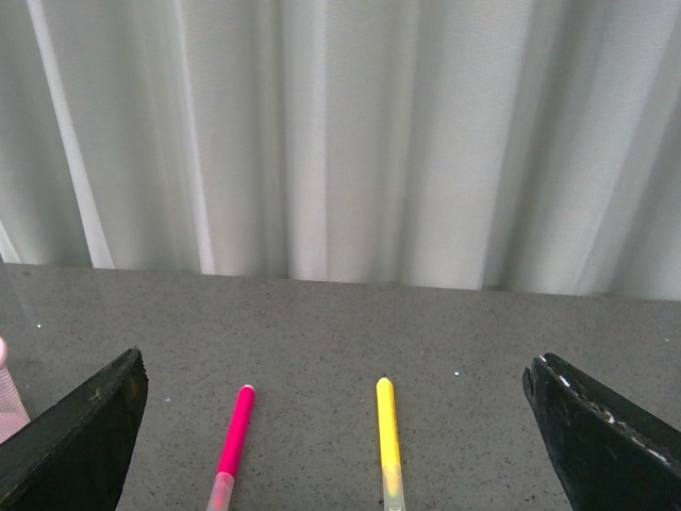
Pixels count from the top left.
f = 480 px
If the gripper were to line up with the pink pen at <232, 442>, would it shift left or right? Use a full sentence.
From the hand's current position, the pink pen at <232, 442> is to the left.
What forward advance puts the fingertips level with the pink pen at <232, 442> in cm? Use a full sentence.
The gripper's remaining advance to be level with the pink pen at <232, 442> is 21.5 cm.
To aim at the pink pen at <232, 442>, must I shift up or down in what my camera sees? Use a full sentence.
For pointing at the pink pen at <232, 442>, the required shift in the wrist image is down.
